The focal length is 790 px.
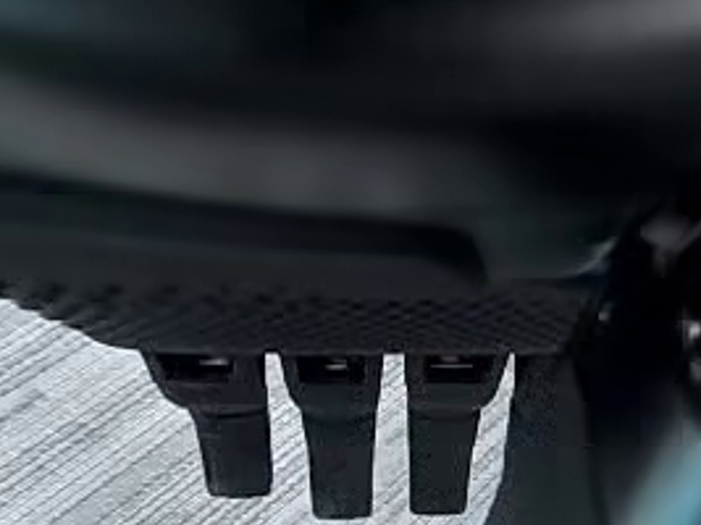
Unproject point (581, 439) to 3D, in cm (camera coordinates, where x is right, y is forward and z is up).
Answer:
(2.2, 7.1, -1.6)

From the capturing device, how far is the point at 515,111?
0.184 feet

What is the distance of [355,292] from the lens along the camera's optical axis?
0.073 meters

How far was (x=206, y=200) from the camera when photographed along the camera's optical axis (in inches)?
2.54

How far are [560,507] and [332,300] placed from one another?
0.030 m

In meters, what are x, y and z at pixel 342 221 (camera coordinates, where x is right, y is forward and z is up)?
(-0.001, 0.064, 0.003)

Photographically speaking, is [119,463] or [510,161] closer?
[510,161]

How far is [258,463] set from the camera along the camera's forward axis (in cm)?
15.3

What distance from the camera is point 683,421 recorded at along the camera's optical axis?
0.062 metres

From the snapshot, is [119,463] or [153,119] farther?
[119,463]

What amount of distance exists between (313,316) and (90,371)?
589 millimetres

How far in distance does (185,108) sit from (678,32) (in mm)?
32

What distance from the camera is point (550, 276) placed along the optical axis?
0.072 meters

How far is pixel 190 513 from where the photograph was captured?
59.2cm

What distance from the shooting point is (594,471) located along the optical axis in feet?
0.224

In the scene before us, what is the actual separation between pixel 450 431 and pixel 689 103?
9.8 centimetres

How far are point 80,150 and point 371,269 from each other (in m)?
0.023

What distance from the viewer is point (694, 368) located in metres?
0.064

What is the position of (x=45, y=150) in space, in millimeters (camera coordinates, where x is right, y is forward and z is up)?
(-21, 62, 7)

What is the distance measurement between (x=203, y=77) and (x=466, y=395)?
3.36 inches
